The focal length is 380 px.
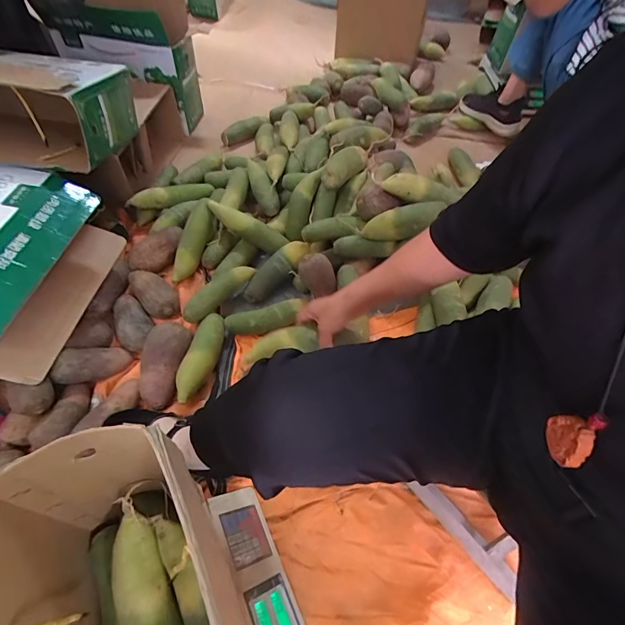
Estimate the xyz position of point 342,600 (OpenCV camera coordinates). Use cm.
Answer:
(4.4, 42.4, 55.7)

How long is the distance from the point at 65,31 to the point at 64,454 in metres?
1.28

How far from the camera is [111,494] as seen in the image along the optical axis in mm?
453

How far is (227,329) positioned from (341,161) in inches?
19.42

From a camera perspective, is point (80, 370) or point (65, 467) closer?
point (65, 467)

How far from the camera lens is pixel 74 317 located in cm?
74.3

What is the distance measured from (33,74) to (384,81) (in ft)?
3.58

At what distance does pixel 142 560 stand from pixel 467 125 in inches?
59.46

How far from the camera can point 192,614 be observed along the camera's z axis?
1.310 feet

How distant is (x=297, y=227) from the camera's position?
0.97 meters

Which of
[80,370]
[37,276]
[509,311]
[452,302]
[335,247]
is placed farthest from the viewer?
[335,247]

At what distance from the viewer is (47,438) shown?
635 millimetres

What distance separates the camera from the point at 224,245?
3.001ft

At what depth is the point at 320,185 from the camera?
3.020 ft

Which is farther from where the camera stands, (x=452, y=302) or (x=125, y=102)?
(x=125, y=102)

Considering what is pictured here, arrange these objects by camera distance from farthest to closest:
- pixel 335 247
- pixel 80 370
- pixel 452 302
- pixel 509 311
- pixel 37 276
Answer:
pixel 335 247, pixel 452 302, pixel 80 370, pixel 37 276, pixel 509 311

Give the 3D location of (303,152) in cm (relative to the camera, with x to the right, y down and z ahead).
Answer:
(-2.5, -45.6, 108.2)

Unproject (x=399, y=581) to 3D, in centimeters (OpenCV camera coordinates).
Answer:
(13.2, 40.6, 57.3)

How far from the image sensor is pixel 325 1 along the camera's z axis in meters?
2.22

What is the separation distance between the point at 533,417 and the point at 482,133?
129.6 centimetres

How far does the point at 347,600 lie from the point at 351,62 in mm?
1815

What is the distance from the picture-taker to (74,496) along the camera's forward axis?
1.342 feet

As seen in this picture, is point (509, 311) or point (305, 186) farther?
point (305, 186)
